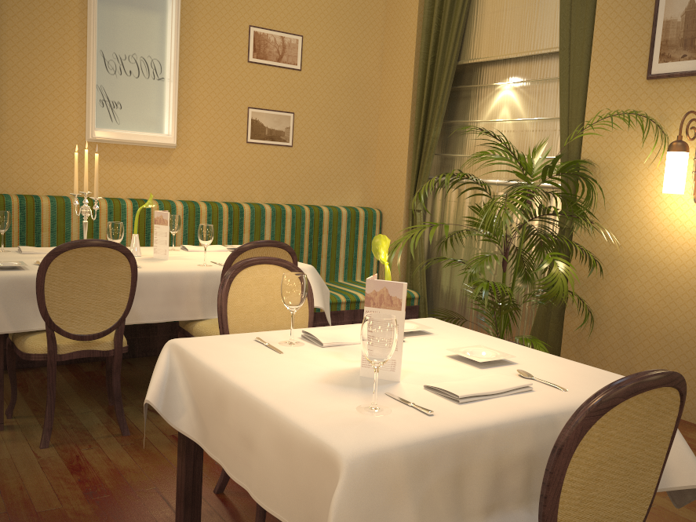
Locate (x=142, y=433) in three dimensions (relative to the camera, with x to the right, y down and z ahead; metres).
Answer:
(-1.00, 0.84, 3.40)

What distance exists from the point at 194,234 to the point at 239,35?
165cm

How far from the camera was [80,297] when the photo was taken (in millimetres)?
3175

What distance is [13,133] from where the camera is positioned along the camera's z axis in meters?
4.87

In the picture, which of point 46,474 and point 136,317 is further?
point 136,317

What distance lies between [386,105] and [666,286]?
126 inches

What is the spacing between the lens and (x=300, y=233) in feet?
19.8

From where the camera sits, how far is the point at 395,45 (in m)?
6.32

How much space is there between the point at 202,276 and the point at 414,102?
124 inches

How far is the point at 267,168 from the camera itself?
597 centimetres

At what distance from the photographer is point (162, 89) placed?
5460mm

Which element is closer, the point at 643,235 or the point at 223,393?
the point at 223,393

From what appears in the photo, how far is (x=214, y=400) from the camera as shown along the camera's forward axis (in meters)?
1.89

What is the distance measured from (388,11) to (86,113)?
288 cm

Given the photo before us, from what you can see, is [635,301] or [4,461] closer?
[4,461]

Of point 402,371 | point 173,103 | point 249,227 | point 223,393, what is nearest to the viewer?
point 223,393

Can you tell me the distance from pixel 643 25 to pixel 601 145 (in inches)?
30.0

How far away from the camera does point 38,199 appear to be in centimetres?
487

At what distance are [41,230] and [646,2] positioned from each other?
4.23m

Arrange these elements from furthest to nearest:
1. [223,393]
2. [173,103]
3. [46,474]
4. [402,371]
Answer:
[173,103] > [46,474] > [402,371] > [223,393]

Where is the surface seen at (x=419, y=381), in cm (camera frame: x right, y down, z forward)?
(20, 33, 190)

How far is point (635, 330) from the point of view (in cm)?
433

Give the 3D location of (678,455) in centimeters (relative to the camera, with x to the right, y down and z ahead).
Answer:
(89, 53, 185)
